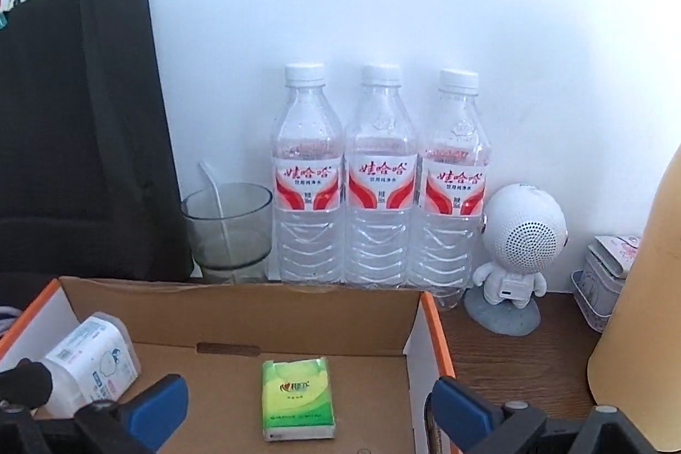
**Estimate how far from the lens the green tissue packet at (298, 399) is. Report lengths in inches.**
around 11.3 in

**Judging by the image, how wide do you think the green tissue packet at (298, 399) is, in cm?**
around 5.0 cm

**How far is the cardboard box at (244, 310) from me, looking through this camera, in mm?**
around 334 mm

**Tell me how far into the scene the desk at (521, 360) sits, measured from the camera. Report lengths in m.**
around 0.338 m

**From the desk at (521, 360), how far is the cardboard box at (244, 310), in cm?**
around 25.1 cm

